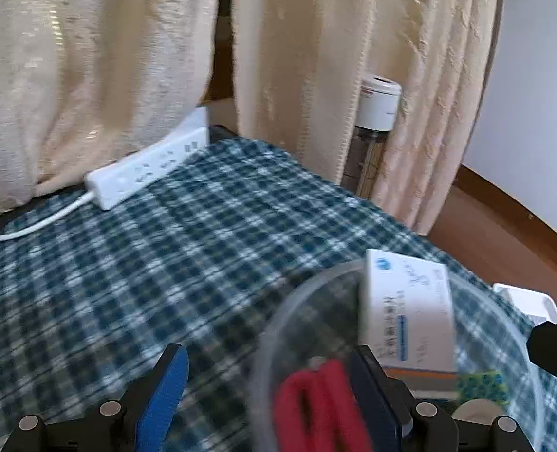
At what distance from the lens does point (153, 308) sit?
8.45 inches

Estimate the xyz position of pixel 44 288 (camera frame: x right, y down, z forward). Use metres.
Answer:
(-0.221, 0.051, 0.216)

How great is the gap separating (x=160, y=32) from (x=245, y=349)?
0.304 metres

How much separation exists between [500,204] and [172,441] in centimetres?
262.9

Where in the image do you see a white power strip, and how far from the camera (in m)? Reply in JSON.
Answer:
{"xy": [149, 169], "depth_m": 0.347}

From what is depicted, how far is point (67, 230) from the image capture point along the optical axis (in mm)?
281

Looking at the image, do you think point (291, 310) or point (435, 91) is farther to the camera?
point (435, 91)

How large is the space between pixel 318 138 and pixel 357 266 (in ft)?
1.124

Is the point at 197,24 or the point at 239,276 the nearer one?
the point at 239,276

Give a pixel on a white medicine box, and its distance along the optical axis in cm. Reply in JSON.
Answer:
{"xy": [409, 317], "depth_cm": 16.4}

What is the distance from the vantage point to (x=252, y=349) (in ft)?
0.640

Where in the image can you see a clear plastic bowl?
[519, 344]

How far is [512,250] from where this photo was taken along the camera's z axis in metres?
1.593

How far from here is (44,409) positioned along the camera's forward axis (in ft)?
0.434

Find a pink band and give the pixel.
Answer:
(324, 427)

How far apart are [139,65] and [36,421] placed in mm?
317

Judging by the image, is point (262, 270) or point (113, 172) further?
point (113, 172)

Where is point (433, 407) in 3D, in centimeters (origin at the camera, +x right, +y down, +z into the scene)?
(4.7, 5.2, 6.8)

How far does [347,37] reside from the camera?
389 mm

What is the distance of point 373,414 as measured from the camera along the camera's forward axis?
7.8 centimetres

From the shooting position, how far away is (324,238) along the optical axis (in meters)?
0.293
